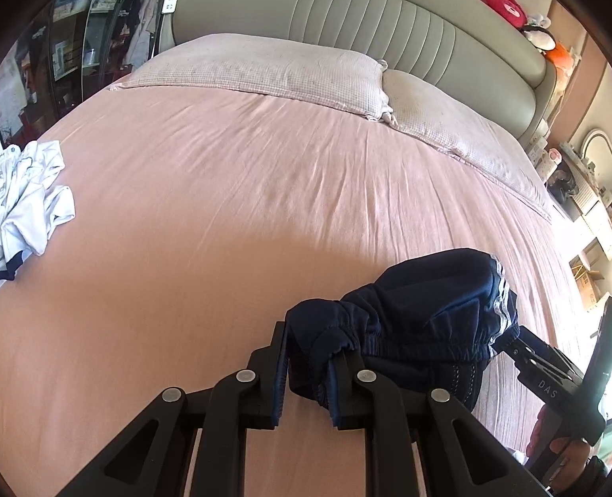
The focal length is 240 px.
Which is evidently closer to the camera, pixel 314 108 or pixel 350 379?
pixel 350 379

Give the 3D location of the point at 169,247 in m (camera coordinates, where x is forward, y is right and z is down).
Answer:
(0.189, -0.118, -0.003)

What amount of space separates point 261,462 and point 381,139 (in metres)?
0.47

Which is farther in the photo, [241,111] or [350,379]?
[241,111]

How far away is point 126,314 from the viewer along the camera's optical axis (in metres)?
0.14

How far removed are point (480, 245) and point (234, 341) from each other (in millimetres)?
353

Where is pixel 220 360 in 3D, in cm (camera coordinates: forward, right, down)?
(14.7, -5.9, 7.5)

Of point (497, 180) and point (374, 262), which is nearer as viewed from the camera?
point (374, 262)

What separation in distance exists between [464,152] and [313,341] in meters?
0.59

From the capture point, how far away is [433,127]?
0.45 m

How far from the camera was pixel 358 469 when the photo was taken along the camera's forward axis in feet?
0.38

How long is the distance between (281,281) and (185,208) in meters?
0.12

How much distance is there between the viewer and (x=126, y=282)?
159 millimetres

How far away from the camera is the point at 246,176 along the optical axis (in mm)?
263

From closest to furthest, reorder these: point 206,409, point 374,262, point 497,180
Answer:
point 206,409 < point 374,262 < point 497,180

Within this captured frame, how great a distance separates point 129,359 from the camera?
0.417ft

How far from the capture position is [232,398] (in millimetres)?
62

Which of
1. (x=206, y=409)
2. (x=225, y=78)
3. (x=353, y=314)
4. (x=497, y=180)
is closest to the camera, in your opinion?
(x=206, y=409)

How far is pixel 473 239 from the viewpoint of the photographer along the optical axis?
11.97 inches

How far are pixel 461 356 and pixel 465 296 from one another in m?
0.04

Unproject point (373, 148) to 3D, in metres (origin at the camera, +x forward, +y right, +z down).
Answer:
(0.367, 0.110, -0.165)

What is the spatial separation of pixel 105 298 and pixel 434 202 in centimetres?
41.3

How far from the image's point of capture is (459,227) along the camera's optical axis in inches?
12.10
